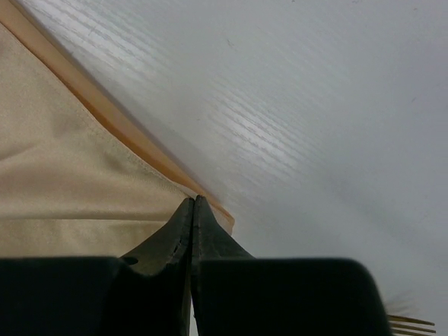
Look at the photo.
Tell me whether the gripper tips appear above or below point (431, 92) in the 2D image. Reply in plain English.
The gripper tips appear below point (431, 92) in the 2D image.
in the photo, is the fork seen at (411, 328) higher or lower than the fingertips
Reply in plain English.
The fork seen at (411, 328) is lower in the photo.
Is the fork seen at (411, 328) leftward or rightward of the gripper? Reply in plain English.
Aligning the TCP with the fork seen at (411, 328) requires a shift to the right.
